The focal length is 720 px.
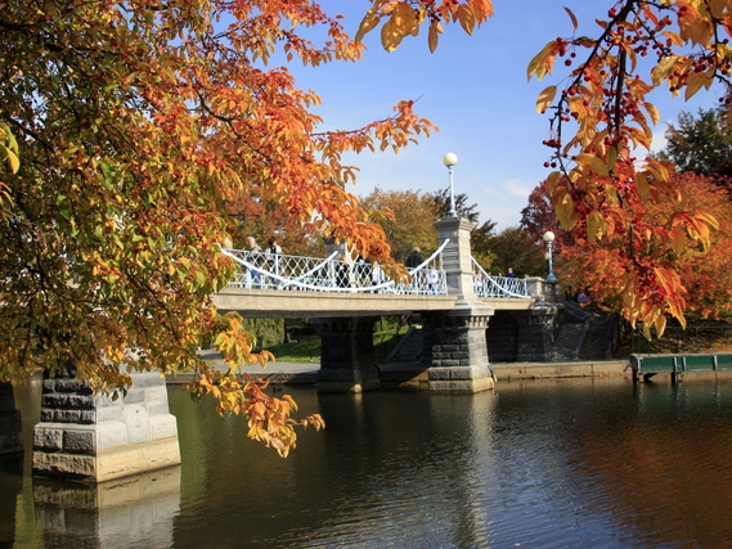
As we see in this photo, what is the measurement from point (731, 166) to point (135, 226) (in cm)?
3211

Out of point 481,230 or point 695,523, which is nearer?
point 695,523

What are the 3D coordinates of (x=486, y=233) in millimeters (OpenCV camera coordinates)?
(6511, -2214, 38540)

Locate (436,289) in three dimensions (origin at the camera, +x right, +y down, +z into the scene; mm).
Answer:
(2117, 462, 21426)

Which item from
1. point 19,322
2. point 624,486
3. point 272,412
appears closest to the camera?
point 272,412

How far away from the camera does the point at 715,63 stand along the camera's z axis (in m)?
2.16

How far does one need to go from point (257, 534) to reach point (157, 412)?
150 inches

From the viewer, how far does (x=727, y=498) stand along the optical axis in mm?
9001

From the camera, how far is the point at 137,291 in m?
5.28

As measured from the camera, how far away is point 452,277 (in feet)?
72.2

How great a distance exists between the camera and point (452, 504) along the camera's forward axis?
30.8 ft

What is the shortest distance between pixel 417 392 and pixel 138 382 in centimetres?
1207

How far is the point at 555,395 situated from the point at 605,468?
8.60m

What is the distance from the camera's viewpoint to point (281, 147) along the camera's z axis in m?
5.23

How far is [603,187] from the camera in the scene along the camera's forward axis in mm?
2438

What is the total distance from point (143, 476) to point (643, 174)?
10.3 metres

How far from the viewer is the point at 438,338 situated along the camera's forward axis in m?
22.0

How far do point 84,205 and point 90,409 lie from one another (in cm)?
679

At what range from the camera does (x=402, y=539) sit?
802 centimetres

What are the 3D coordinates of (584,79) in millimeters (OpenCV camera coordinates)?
(798, -713, 2609)

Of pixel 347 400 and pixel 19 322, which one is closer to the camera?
pixel 19 322

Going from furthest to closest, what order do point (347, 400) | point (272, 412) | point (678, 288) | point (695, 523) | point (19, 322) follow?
point (347, 400) → point (695, 523) → point (19, 322) → point (272, 412) → point (678, 288)

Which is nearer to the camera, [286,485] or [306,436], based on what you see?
[286,485]
